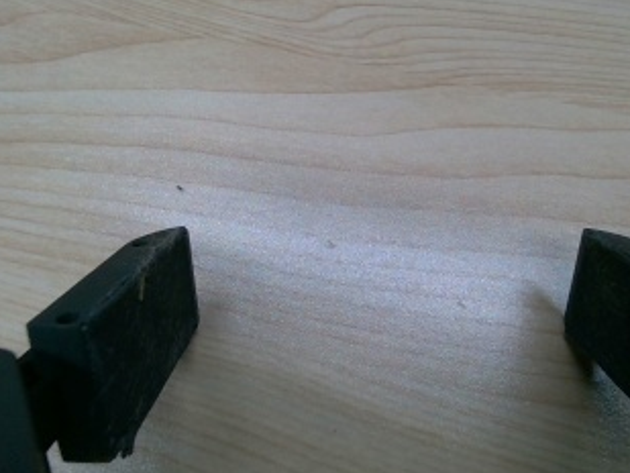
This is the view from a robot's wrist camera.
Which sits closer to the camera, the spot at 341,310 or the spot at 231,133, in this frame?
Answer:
The spot at 341,310
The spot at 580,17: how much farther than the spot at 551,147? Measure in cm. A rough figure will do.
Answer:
2cm
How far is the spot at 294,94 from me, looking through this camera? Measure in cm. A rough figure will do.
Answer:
13cm
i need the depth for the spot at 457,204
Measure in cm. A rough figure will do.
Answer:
11cm
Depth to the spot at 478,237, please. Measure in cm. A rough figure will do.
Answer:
11cm
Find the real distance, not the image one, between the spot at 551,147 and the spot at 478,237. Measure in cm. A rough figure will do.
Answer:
4cm
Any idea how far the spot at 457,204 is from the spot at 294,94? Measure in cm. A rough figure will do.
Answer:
6cm
